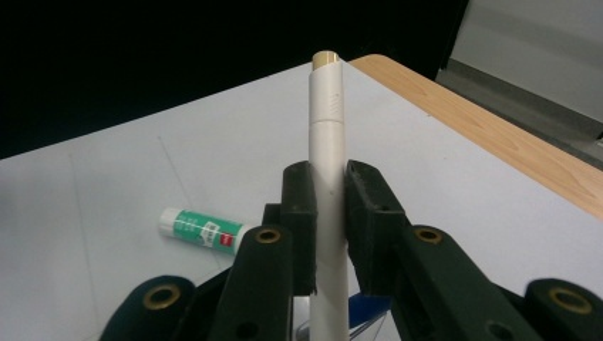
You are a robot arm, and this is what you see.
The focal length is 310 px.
What depth would a depth sensor at the camera report for the glue stick at (198, 230)? Use a full sentence.
Looking through the camera, the glue stick at (198, 230) is about 25 cm away.

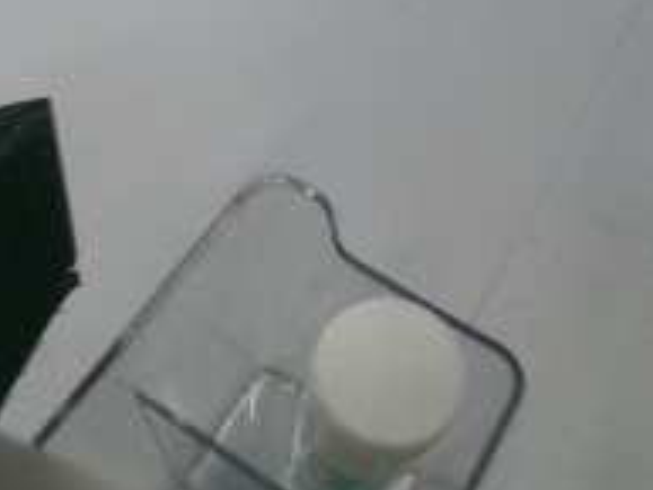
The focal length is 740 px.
What depth would a depth sensor at the camera report for the point at (373, 461)? Use a full sentence.
Looking through the camera, the point at (373, 461) is about 12 cm away.

